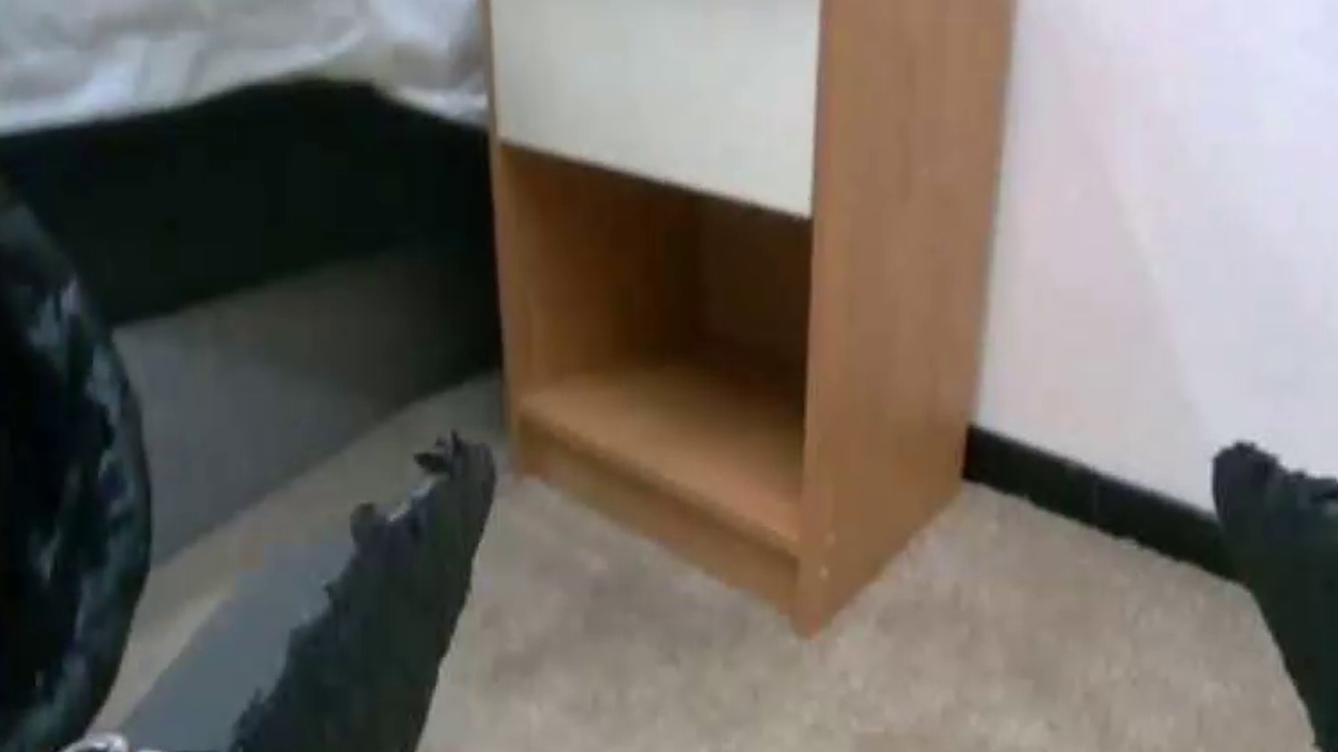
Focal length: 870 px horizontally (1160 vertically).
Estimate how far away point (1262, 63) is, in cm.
75.0
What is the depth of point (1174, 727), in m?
0.69
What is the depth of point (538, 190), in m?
0.90
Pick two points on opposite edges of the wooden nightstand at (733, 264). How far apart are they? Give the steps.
Actual size: about 49.9 cm
Edges: (497, 260), (985, 270)
Apparent size = sqrt((985 - 497)^2 + (270 - 260)^2) = 488 px
